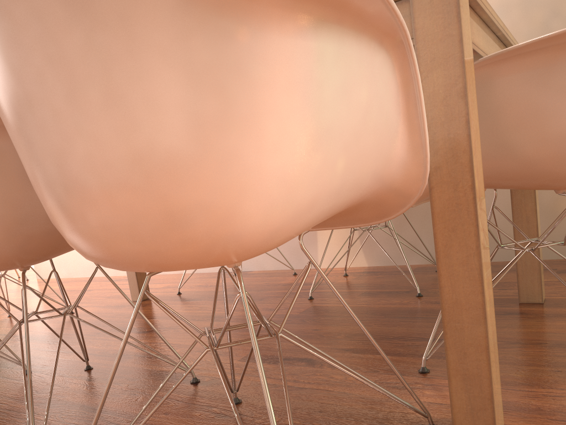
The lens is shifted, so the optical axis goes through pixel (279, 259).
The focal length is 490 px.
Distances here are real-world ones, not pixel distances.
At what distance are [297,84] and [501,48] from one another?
2.94 ft

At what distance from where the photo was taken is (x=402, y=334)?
154 cm

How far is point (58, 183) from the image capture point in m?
0.61

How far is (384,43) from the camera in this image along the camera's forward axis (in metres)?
0.68

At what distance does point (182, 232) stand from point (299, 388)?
2.53ft

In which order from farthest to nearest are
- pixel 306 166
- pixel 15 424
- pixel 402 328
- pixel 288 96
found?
pixel 402 328 → pixel 15 424 → pixel 306 166 → pixel 288 96

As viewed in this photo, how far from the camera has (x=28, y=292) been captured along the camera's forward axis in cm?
380

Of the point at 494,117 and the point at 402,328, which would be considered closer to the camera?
the point at 494,117

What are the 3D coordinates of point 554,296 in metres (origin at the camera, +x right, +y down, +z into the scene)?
(0.96, 0.13, 1.71)

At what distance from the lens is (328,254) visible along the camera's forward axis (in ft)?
9.59

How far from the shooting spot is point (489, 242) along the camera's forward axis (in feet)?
7.96

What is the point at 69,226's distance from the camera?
2.14 ft

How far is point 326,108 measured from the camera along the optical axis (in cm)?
60

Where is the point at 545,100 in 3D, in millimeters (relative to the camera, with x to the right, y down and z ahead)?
(529, -316, 971)

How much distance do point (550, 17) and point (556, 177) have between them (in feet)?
4.89

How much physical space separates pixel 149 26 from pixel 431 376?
1013mm

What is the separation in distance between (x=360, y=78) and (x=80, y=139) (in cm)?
36

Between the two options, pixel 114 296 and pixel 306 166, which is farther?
pixel 114 296

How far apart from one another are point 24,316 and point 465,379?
0.94 meters

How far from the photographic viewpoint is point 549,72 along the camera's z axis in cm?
95

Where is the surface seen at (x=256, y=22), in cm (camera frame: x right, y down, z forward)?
(-2, -25, 51)

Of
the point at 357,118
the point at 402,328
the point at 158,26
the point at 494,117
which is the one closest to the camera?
the point at 158,26

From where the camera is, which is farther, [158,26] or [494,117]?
[494,117]
